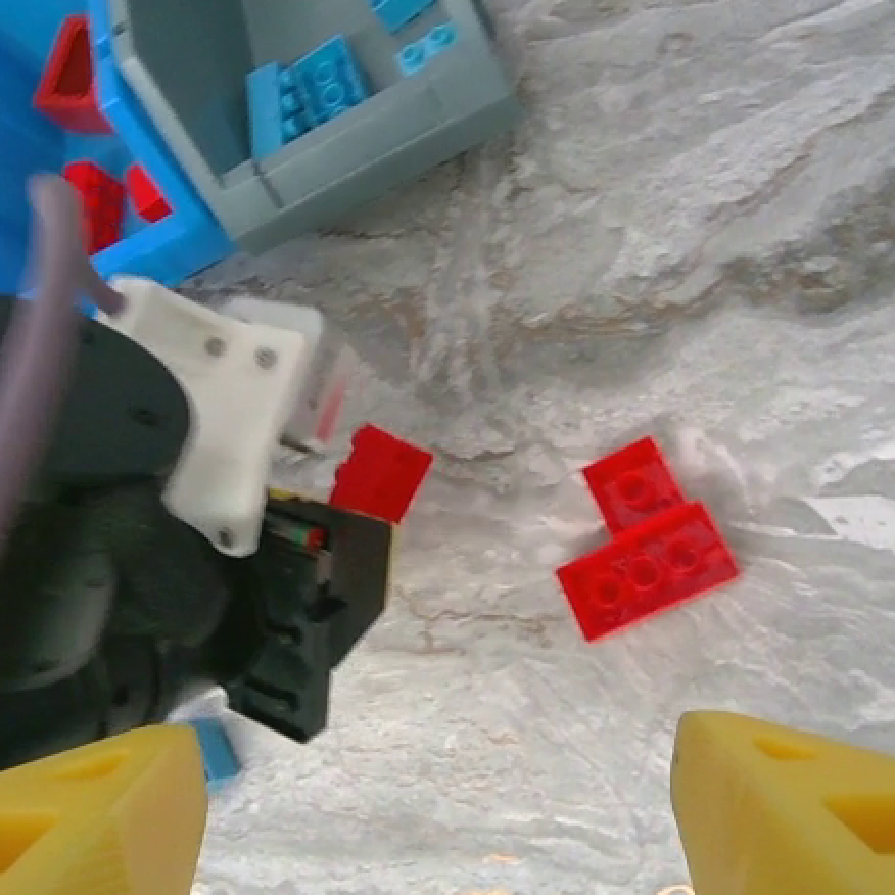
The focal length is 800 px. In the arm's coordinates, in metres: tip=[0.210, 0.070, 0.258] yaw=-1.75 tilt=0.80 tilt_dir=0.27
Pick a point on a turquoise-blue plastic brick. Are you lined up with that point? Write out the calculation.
Turquoise-blue plastic brick: pixel (332, 84)
Going straight down, the gripper lands at: (699, 687)
Gap right in the picture ≈ -0.149 m
Gap up in the picture ≈ 0.308 m
Picture right, in the arm's axes = (cos(yaw), sin(yaw)) = (cos(-1.75), sin(-1.75)) = (-0.178, -0.984)
Picture up, in the arm's axes = (-sin(yaw), cos(yaw)) = (0.984, -0.178)
Move = gap right × picture right + gap up × picture up = -0.149 × (-0.178, -0.984) + 0.308 × (0.984, -0.178) = (0.330, 0.092) m
New position = tip + move = (0.210, 0.070) + (0.330, 0.092) = (0.540, 0.162) m
Length of the move = √(0.330² + 0.092²) = 0.343 m
Lined up (within 0.02 m)? 0.343 ≥ 0.02, so no
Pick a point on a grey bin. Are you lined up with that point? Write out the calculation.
Grey bin: pixel (195, 23)
Going straight down, the gripper lands at: (699, 687)
Gap right in the picture ≈ -0.210 m
Gap up in the picture ≈ 0.342 m
Picture right, in the arm's axes = (cos(yaw), sin(yaw)) = (cos(-1.75), sin(-1.75)) = (-0.178, -0.984)
Picture up, in the arm's axes = (-sin(yaw), cos(yaw)) = (0.984, -0.178)
Move = gap right × picture right + gap up × picture up = -0.210 × (-0.178, -0.984) + 0.342 × (0.984, -0.178) = (0.374, 0.146) m
New position = tip + move = (0.210, 0.070) + (0.374, 0.146) = (0.584, 0.216) m
Length of the move = √(0.374² + 0.146²) = 0.401 m
Lined up (within 0.02 m)? 0.401 ≥ 0.02, so no
